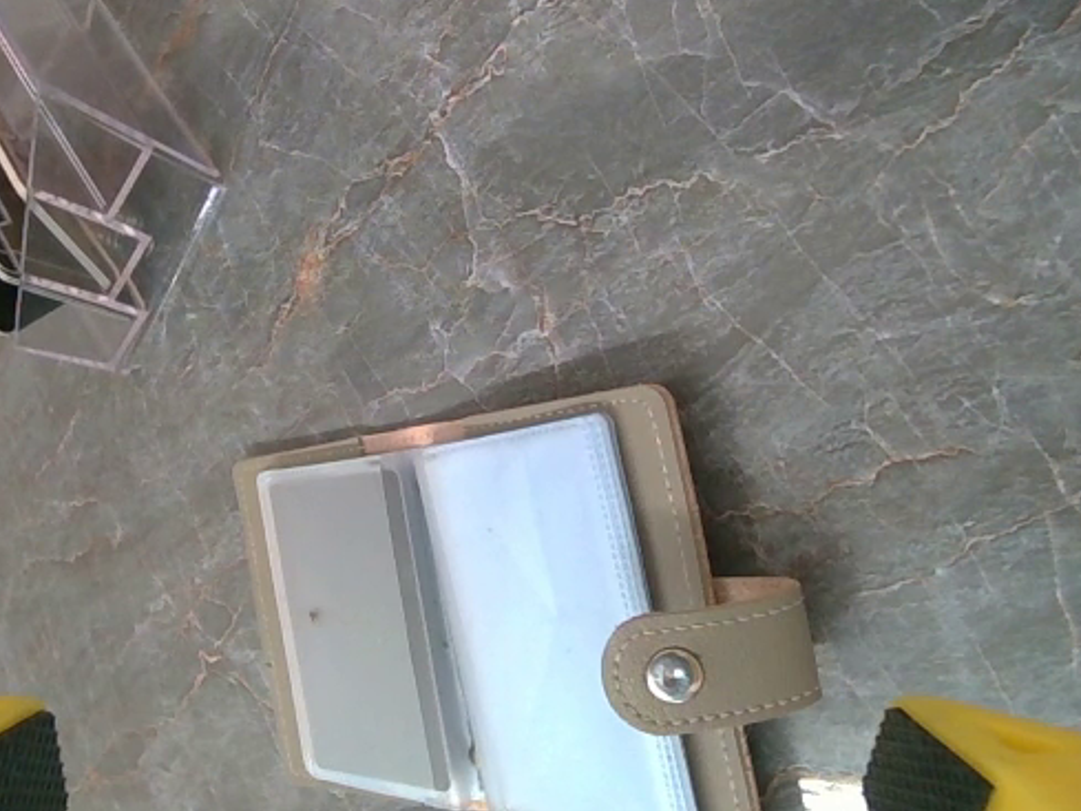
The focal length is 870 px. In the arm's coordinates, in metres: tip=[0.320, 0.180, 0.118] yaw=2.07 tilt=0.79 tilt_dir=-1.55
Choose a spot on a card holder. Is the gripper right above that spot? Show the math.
Card holder: at (739, 633)
Going straight down, the gripper lands at: (809, 543)
Gap right in the image ≈ -0.003 m
Gap up in the image ≈ -0.012 m
Image right, in the arm's axes = (cos(yaw), sin(yaw)) = (cos(2.07), sin(2.07)) = (-0.479, 0.878)
Image up, in the arm's axes = (-sin(yaw), cos(yaw)) = (-0.878, -0.479)
Move = gap right × image right + gap up × image up = -0.003 × (-0.479, 0.878) + (-0.012) × (-0.878, -0.479) = (0.012, 0.003) m
Target = tip + move = (0.320, 0.180) + (0.012, 0.003) = (0.332, 0.183) m
Length of the move = √(0.012² + 0.003²) = 0.012 m
Lined up (within 0.02 m)? 0.012 < 0.02, so yes
